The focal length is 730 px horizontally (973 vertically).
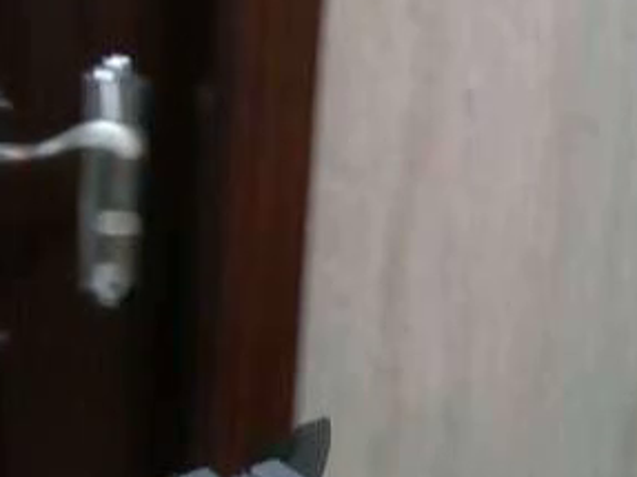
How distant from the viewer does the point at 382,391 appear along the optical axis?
64.7cm

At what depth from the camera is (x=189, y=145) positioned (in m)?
0.644

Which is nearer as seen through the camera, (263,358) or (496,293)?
(263,358)

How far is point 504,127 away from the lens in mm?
665

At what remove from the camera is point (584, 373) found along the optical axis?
73.1 centimetres

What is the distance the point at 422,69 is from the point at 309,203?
0.449ft

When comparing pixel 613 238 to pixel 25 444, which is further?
pixel 613 238

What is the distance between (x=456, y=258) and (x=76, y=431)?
337mm

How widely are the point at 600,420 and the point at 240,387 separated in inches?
15.65

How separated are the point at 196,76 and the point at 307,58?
0.105 metres

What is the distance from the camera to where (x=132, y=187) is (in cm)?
63.9

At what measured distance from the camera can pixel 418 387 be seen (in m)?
0.659

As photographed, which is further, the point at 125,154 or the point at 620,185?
the point at 620,185

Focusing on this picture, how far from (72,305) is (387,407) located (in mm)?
266

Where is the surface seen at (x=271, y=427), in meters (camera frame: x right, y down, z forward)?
(-0.033, 0.110, 0.593)

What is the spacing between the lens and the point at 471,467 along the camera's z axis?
0.689 m

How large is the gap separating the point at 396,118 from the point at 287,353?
0.174 meters

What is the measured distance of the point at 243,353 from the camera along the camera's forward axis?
58.3 cm

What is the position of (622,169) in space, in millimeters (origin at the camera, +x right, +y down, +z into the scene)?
(322, -55, 726)

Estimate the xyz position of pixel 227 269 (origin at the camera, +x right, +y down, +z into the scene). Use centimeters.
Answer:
(-6.5, 1.7, 57.9)

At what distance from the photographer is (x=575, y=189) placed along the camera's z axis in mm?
705
